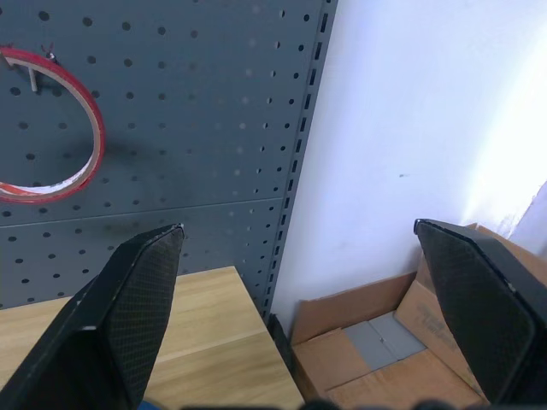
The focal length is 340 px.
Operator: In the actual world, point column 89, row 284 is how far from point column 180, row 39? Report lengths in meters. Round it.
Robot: Approximately 0.25 m.
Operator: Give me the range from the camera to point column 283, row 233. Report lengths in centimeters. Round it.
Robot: Maybe 48 cm.
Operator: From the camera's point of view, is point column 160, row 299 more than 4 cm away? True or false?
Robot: True.
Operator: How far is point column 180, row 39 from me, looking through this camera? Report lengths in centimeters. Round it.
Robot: It's roughly 26 cm from the lens.
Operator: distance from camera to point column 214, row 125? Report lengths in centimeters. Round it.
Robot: Looks like 32 cm.
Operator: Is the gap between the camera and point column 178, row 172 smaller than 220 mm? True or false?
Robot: False.
